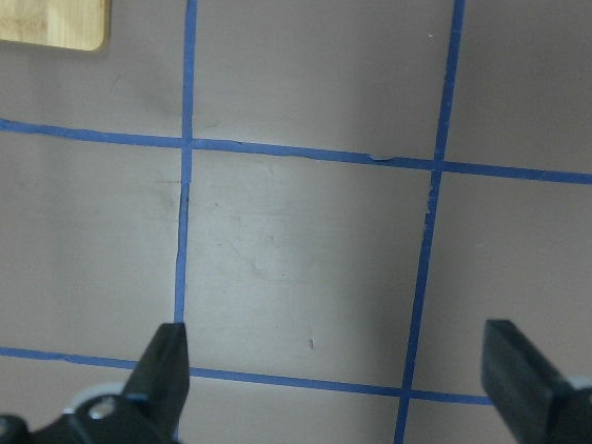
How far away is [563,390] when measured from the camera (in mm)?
107

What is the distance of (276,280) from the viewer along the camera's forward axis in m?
0.495

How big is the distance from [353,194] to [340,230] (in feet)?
0.126

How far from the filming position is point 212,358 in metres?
0.515

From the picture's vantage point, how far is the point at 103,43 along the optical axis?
0.448 m

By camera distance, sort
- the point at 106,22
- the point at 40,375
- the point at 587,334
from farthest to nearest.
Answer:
the point at 40,375, the point at 587,334, the point at 106,22

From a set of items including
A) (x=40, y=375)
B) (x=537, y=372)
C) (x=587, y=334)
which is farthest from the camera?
(x=40, y=375)

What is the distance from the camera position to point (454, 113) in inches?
17.84

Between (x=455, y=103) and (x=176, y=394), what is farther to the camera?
(x=455, y=103)

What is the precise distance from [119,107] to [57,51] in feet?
0.249

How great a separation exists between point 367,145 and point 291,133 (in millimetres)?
72

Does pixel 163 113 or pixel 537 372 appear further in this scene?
pixel 163 113

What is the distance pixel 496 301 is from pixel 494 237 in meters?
0.066

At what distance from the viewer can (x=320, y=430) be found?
0.528m

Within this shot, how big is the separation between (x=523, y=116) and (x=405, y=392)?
299mm

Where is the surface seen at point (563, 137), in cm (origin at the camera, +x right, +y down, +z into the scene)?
(24.8, -7.9, 45.4)

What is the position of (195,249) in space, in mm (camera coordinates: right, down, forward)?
(-100, 28, 491)

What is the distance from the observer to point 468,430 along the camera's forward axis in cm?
52.1

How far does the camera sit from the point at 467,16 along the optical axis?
43.5cm

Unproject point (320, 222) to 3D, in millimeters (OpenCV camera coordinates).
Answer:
(24, 0, 480)

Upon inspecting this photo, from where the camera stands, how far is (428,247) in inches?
18.94

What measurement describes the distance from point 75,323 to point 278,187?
0.256 metres

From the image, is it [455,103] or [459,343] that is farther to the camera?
[459,343]
